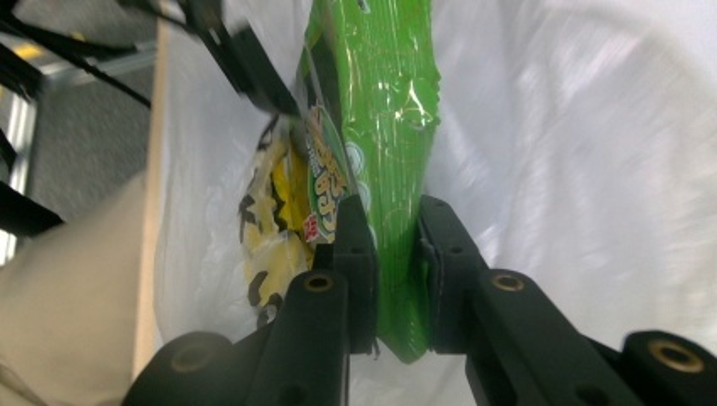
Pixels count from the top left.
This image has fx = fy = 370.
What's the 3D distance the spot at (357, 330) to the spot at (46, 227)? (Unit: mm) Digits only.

527

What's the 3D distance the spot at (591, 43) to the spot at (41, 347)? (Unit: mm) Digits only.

493

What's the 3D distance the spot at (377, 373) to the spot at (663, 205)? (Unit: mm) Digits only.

197

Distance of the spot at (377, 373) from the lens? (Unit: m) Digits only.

0.208

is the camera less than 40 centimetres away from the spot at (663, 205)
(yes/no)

yes

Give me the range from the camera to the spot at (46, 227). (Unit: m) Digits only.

0.445

